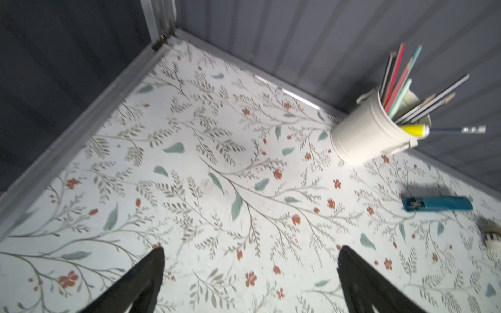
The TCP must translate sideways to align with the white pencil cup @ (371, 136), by 19.8cm to the right.
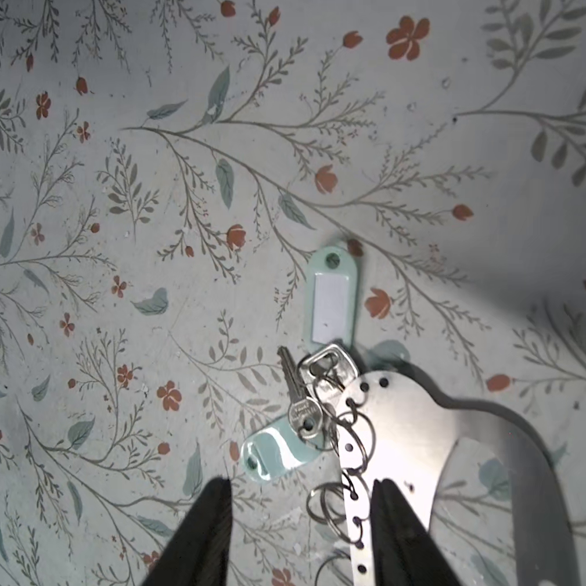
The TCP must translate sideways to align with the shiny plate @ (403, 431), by 4.3cm to the right.
